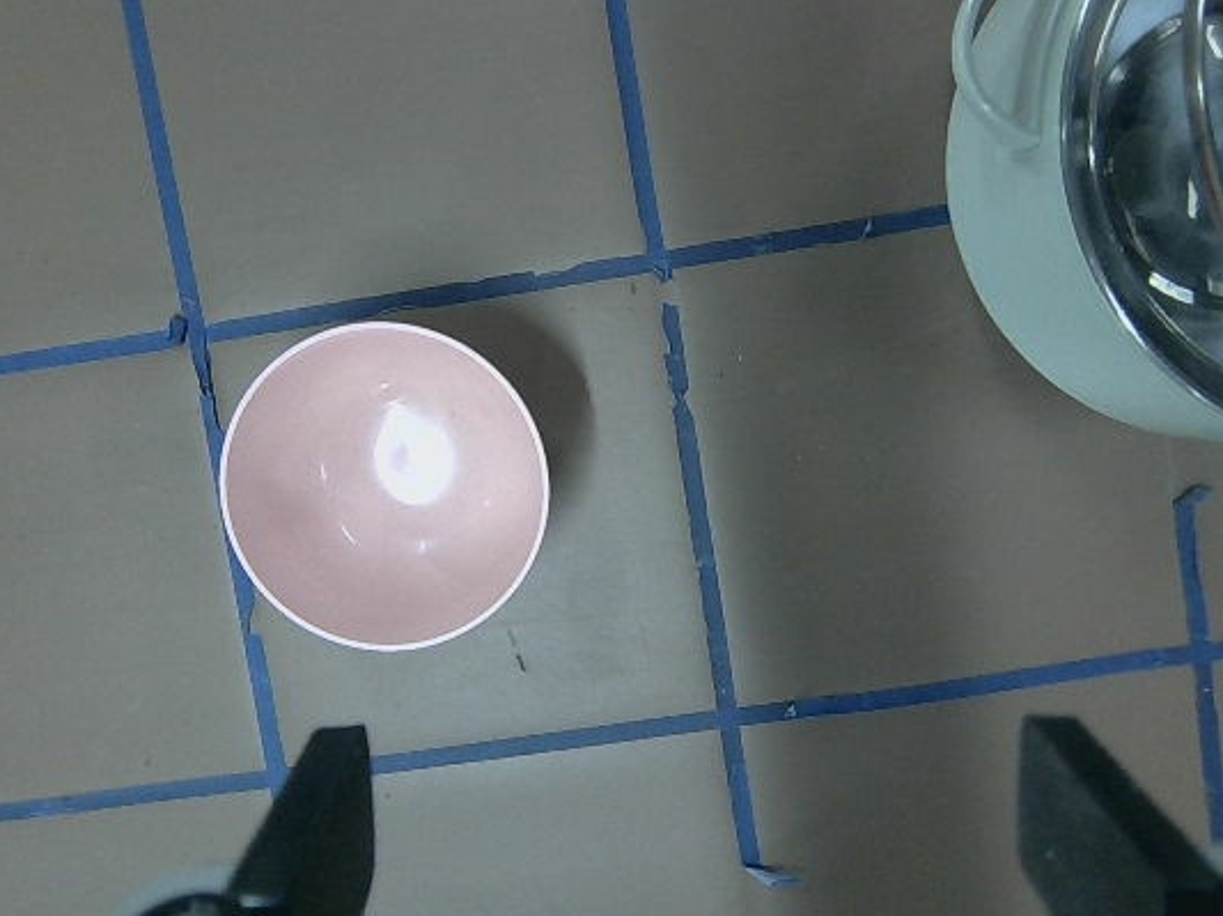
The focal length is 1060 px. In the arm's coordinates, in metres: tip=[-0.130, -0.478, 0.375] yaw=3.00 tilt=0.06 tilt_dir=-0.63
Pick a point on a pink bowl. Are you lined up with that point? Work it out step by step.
Pink bowl: pixel (382, 455)
Going straight down, the gripper lands at: (668, 423)
Error right in the image ≈ -0.144 m
Error up in the image ≈ -0.016 m
Image right, in the arm's axes = (cos(yaw), sin(yaw)) = (cos(3.00), sin(3.00)) = (-0.990, 0.141)
Image up, in the arm's axes = (-sin(yaw), cos(yaw)) = (-0.141, -0.990)
Move = error right × image right + error up × image up = -0.144 × (-0.990, 0.141) + (-0.016) × (-0.141, -0.990) = (0.145, -0.004) m
New position = tip + move = (-0.130, -0.478) + (0.145, -0.004) = (0.015, -0.482) m
Distance to move = √(0.145² + (-0.004)²) = 0.145 m
Lined up (within 0.02 m)? 0.145 ≥ 0.02, so no
